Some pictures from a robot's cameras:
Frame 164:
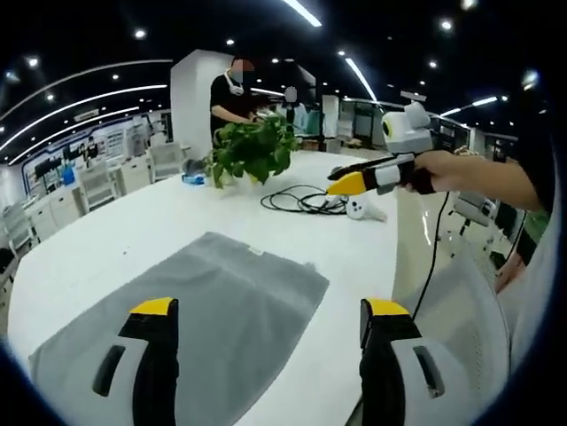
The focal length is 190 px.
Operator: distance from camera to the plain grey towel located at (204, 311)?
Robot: I'd say 27.5 centimetres.
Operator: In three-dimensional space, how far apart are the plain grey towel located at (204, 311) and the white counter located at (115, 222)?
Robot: About 58.7 centimetres.
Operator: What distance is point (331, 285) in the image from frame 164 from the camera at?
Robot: Close to 33.1 centimetres.
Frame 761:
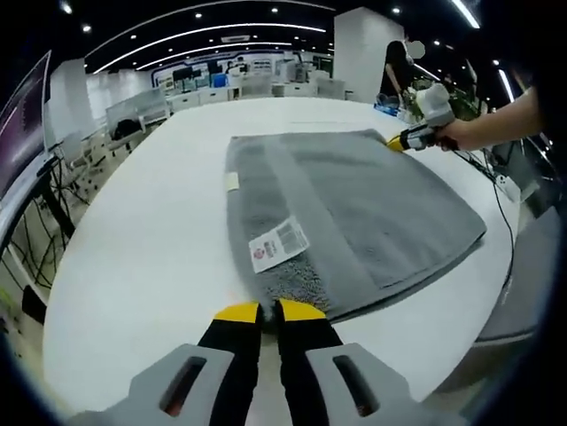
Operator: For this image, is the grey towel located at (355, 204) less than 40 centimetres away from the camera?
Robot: yes
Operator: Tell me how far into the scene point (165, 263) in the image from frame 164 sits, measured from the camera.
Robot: Maybe 37.0 centimetres.
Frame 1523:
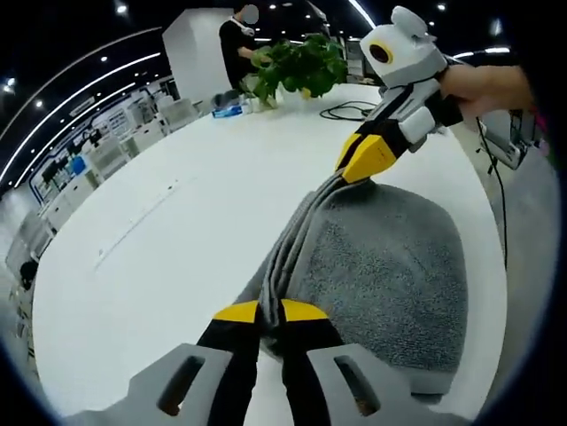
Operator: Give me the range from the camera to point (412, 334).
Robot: I'd say 8.3 centimetres.
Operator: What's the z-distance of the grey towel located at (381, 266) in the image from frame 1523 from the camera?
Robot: Around 12.3 centimetres.
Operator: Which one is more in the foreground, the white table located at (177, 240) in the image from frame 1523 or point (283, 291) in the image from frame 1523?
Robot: Going with point (283, 291) in the image from frame 1523.
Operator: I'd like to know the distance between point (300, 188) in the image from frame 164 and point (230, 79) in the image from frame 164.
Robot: It comes to 129.8 centimetres.
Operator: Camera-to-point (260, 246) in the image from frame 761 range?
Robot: 16.0 centimetres or so.
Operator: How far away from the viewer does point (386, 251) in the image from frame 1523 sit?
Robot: About 13.0 centimetres.
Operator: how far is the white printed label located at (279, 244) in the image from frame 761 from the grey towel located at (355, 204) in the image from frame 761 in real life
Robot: Looks like 10.0 centimetres.
